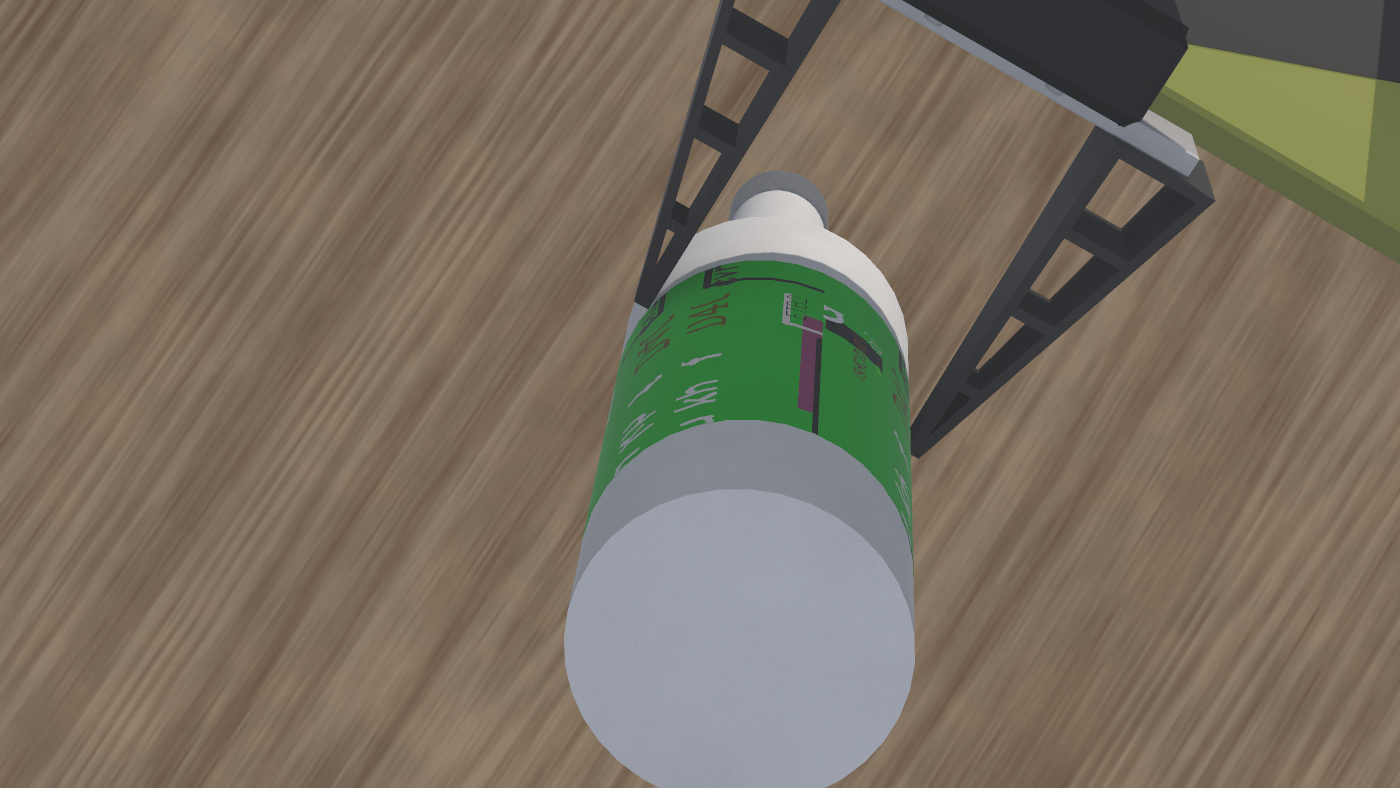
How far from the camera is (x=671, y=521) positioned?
0.697m

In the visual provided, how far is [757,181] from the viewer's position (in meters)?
0.977

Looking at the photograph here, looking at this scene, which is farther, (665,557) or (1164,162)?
(1164,162)

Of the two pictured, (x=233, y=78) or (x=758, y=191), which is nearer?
(x=758, y=191)

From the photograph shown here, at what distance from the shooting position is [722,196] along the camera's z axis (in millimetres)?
1771

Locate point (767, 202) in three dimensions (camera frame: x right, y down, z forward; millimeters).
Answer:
(20, -56, 955)

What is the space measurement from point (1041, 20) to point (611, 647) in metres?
0.189

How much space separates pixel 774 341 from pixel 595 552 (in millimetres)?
98

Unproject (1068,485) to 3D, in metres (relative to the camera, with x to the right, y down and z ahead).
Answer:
(0.195, 0.048, 1.731)

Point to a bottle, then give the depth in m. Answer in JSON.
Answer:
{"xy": [752, 512], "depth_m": 0.695}

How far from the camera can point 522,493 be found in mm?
1730

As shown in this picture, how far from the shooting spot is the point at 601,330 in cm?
175.2

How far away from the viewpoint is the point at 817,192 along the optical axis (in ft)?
3.216

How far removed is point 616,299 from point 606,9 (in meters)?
0.166

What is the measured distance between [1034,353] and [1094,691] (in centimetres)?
89.8

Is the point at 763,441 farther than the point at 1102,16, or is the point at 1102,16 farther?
the point at 1102,16

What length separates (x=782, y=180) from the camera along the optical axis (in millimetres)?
973

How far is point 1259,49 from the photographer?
1090 millimetres
